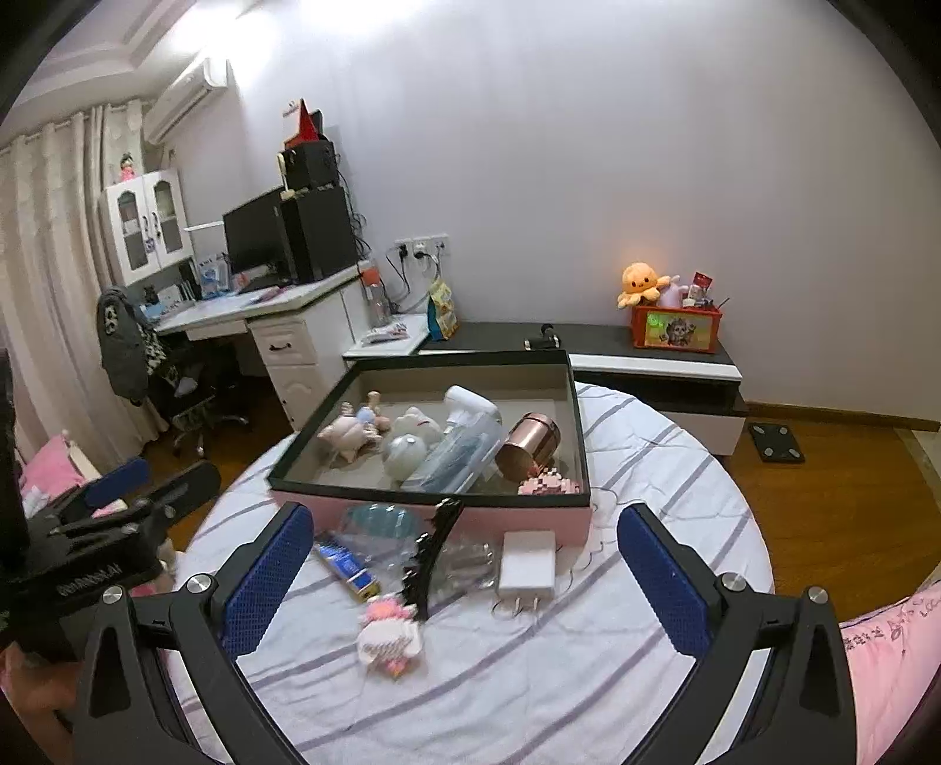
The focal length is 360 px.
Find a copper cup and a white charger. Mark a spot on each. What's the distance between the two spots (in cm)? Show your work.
Copper cup: at (534, 439), depth ≈ 31.8 cm
White charger: at (527, 564), depth ≈ 23.8 cm
Difference in the image plane ≈ 8.4 cm
Depth difference = 31.8 − 23.8 = 8.0 cm
Distance = √(difference in the image plane² + depth difference²) = √(8.4² + 8.0²) = 11.6 cm
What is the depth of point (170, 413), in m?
1.485
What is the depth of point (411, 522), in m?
0.260
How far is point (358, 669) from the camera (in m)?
0.193
